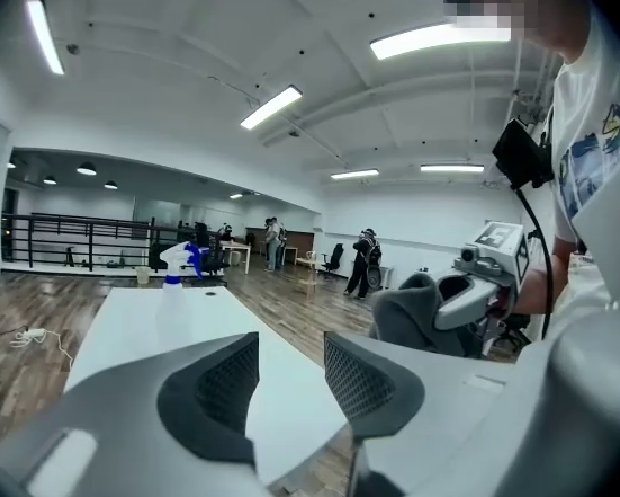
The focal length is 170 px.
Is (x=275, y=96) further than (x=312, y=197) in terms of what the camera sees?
No

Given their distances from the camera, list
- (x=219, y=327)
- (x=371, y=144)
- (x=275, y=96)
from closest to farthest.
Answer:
(x=219, y=327), (x=275, y=96), (x=371, y=144)

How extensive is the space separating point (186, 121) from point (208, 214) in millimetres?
3301

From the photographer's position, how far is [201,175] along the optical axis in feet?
9.564

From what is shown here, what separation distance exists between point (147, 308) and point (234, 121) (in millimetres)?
3911

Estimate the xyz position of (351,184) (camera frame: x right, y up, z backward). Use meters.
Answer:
(1.324, 2.011, -5.122)

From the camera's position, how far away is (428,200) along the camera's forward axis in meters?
3.888

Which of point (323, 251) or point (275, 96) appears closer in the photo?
point (275, 96)

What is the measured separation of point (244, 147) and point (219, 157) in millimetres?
689

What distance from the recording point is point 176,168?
2.496 metres

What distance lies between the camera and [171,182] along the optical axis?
14.749 feet

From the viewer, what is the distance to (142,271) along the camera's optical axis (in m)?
2.007

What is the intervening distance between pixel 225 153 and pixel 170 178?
10.293 ft

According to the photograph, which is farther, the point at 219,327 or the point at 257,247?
the point at 257,247

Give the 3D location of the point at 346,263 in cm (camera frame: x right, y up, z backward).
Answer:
(113.3, -45.7, -528.2)

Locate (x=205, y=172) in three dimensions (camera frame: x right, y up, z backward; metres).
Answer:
(-2.132, 1.585, -2.955)

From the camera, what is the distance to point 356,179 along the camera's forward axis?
16.065ft

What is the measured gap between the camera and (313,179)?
208.89 inches

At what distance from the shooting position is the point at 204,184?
4.996m

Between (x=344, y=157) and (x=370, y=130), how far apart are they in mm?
1146

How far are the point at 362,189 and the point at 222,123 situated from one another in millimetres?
4106

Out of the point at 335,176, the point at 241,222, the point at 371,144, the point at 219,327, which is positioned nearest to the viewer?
the point at 219,327

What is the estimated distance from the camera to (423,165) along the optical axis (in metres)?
2.766
